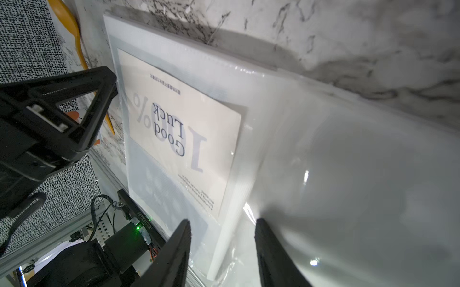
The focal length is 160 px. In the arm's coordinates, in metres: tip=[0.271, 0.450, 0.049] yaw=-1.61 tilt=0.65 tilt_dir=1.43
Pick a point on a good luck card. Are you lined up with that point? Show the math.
Good luck card: pixel (178, 129)
Where the gripper would land if lowered straight down: (244, 206)
Error right in the picture ~ -0.059 m
Error up in the picture ~ 0.042 m
Picture right, in the arm's axes = (cos(yaw), sin(yaw)) = (cos(-1.61), sin(-1.61)) = (-0.039, -0.999)
Picture up, in the arm's axes = (-sin(yaw), cos(yaw)) = (0.999, -0.039)
Move = error right * picture right + error up * picture up = -0.059 * (-0.039, -0.999) + 0.042 * (0.999, -0.039) = (0.044, 0.057) m
Goal = tip + move = (0.271, 0.450) + (0.044, 0.057) = (0.315, 0.507) m
Distance to move = sqrt(0.044**2 + 0.057**2) = 0.072 m
Lined up (within 0.02 m)? 0.072 >= 0.02, so no
